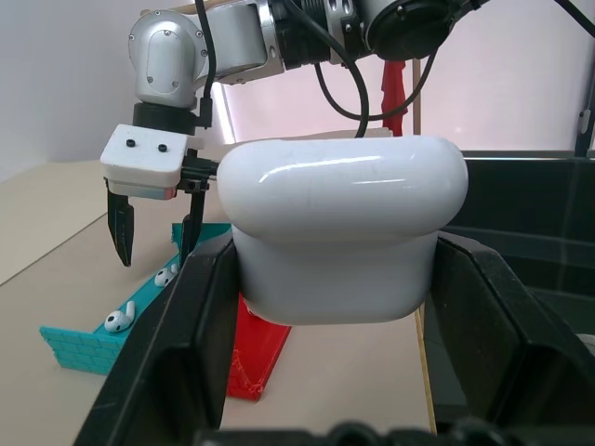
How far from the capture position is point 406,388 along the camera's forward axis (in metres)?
0.186

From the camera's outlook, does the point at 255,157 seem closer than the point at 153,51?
Yes

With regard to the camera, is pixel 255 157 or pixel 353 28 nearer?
pixel 255 157

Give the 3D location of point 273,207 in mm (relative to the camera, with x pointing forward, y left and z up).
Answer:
(73, 5, 4)

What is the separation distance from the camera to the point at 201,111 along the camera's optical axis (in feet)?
0.988

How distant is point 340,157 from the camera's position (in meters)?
0.074

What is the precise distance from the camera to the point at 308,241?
0.263 ft

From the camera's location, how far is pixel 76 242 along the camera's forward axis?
0.424 m

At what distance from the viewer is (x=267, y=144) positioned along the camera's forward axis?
77 mm

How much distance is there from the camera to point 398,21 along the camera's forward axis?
27.0cm

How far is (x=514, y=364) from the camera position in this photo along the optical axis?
0.060 metres

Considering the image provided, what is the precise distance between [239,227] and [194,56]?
0.255 metres

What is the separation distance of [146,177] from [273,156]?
193 millimetres

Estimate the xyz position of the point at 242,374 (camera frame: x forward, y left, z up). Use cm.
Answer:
(19.1, 2.9, -7.8)

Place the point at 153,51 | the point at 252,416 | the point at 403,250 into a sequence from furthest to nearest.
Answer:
1. the point at 153,51
2. the point at 252,416
3. the point at 403,250

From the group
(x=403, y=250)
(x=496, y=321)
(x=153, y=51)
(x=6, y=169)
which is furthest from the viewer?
(x=6, y=169)

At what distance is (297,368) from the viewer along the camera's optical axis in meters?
0.209

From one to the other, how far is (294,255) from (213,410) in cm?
3.6

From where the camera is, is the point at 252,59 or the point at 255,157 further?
the point at 252,59

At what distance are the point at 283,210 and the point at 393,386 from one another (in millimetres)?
153

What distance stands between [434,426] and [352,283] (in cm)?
12.1

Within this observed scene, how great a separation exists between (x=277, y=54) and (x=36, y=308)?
0.962 ft

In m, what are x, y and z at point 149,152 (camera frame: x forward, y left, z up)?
(0.245, 0.100, 0.050)
